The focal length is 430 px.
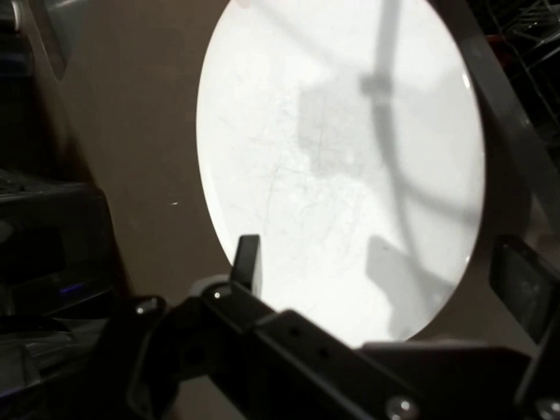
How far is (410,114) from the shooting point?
179 millimetres

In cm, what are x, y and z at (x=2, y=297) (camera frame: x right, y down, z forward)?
(-31.7, 10.0, 50.4)

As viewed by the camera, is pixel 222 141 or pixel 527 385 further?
pixel 222 141

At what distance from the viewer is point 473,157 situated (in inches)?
6.16

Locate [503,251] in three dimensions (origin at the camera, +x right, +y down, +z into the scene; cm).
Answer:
(7.9, 1.5, 14.8)

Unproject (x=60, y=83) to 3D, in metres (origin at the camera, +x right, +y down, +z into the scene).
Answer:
(-0.295, -0.171, 0.592)

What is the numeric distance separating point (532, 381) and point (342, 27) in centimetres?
17.2

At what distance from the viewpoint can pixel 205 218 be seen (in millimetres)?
383

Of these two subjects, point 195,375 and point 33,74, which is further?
point 33,74

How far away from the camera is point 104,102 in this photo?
50.0 cm

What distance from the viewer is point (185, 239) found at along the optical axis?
0.418 m

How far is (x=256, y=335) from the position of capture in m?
0.091

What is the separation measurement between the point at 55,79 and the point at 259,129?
47.2cm

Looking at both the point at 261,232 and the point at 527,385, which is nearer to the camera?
the point at 527,385

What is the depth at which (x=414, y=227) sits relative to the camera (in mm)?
188

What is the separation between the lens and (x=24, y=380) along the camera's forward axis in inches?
17.43

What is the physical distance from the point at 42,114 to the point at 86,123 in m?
0.176

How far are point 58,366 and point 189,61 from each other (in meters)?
0.342

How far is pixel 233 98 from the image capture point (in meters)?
0.272

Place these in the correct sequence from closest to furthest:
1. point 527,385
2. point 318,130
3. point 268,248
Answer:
point 527,385, point 318,130, point 268,248

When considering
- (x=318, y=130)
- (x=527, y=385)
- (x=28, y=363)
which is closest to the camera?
(x=527, y=385)

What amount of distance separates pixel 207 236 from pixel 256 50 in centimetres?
18.6

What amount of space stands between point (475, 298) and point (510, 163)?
0.218ft
